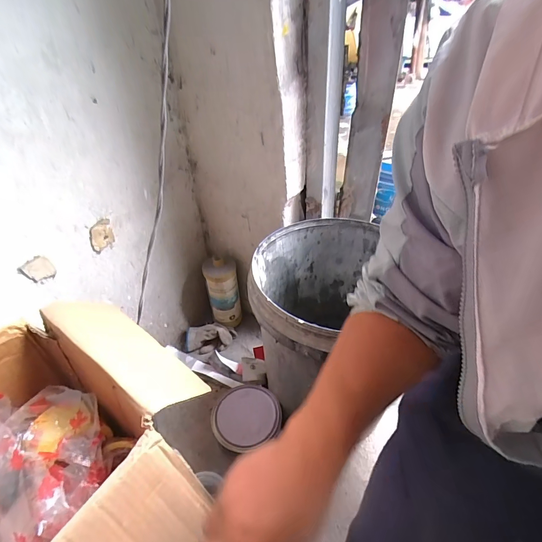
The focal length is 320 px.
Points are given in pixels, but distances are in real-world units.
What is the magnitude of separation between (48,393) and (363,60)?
758mm

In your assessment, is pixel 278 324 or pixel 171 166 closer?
pixel 278 324

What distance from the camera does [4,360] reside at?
0.440 meters

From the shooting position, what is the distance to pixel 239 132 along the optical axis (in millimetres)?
602

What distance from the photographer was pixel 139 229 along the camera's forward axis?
2.138 feet

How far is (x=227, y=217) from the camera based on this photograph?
74.9 centimetres

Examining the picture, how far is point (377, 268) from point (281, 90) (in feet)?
1.239

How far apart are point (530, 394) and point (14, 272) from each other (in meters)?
0.615

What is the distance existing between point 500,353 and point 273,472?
0.613 ft

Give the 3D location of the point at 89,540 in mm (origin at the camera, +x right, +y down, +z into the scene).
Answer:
(-162, 240, 283)

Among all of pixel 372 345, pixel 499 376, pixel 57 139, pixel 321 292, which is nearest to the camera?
pixel 499 376

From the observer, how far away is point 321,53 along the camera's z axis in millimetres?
548

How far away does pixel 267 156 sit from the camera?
60.4 cm

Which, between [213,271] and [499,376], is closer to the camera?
[499,376]

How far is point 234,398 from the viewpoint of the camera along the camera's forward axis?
644mm

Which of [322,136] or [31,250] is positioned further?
[322,136]

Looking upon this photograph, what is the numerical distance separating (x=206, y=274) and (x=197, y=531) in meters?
0.505

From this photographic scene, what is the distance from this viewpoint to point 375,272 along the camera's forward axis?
1.000ft

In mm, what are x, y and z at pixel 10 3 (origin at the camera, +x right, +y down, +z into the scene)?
(-309, -316, 378)

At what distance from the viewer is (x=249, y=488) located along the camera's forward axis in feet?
0.829

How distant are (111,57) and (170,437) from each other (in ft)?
2.283

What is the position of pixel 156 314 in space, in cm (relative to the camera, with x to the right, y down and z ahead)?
(-27.3, 10.3, 76.1)

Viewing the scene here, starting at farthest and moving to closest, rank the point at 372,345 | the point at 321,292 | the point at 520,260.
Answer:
1. the point at 321,292
2. the point at 372,345
3. the point at 520,260
